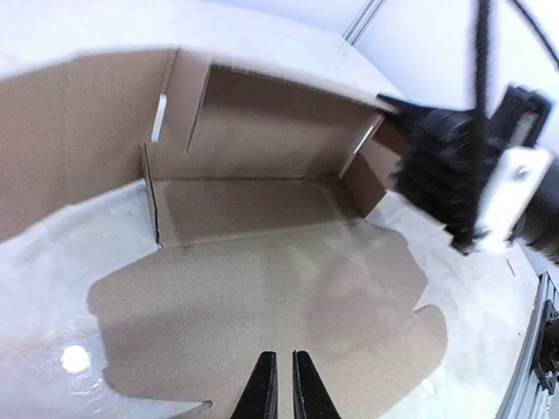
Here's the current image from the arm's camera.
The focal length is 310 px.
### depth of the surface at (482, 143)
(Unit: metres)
I'd say 0.078 metres.

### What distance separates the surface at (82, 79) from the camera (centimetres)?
About 10.8 centimetres from the camera.

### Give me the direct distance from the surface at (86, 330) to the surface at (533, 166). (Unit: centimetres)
Estimated: 20.8 centimetres.

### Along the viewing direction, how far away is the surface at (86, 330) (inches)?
Close to 4.9 inches.

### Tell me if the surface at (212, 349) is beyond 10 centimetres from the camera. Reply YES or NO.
YES.

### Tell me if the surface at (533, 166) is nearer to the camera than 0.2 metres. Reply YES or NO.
YES.

